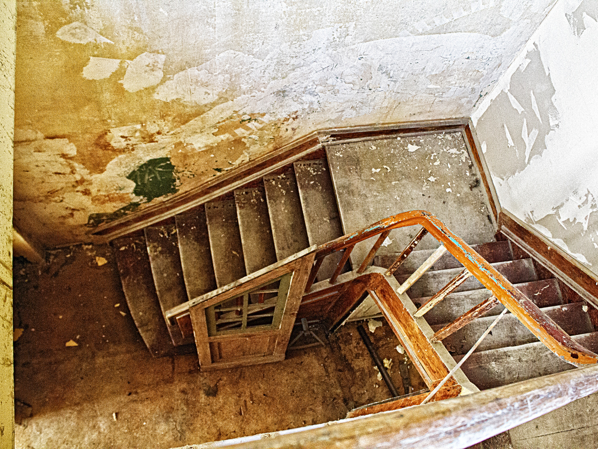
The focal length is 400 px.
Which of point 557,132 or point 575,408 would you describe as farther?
point 557,132

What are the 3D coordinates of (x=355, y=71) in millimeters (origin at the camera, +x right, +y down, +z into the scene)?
(454, -1229, 3209)

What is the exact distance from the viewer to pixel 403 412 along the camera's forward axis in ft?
3.43

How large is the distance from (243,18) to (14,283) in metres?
3.76

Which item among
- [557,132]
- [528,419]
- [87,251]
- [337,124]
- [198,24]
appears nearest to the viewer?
[528,419]

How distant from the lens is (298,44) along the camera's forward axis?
2836mm

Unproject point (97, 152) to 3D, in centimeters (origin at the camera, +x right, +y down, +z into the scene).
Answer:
(-161, -57, 327)

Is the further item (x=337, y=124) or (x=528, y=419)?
(x=337, y=124)

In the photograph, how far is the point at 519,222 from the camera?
3.61 m

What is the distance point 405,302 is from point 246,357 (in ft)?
6.12

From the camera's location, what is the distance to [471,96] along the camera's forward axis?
3.84 m

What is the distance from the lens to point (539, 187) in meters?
3.30

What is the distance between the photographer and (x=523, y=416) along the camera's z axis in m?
1.18

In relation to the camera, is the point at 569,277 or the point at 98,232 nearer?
the point at 569,277

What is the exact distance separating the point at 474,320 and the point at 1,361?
9.32ft

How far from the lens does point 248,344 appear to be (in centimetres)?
369

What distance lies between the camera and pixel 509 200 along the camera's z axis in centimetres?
372

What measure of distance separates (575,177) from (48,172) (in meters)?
4.12

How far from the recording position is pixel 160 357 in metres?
4.15

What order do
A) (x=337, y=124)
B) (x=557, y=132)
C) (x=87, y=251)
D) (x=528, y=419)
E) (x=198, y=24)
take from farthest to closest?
(x=87, y=251), (x=337, y=124), (x=557, y=132), (x=198, y=24), (x=528, y=419)

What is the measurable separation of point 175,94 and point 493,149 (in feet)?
9.62

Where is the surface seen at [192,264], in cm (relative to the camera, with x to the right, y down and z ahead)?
(-105, 40, 404)

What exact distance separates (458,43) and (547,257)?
1.93 m
